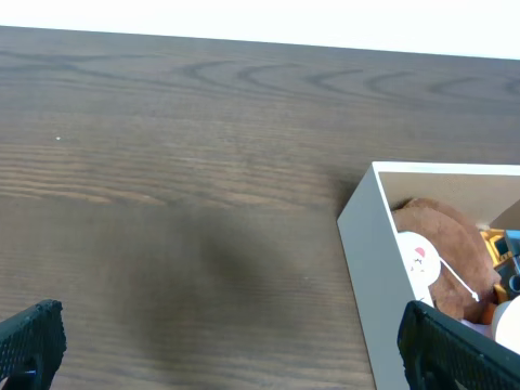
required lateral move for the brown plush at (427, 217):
right
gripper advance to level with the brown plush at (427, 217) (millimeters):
195
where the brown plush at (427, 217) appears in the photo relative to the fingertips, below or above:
above
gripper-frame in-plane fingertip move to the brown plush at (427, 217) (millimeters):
174 right and 78 down
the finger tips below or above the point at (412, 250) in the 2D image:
below
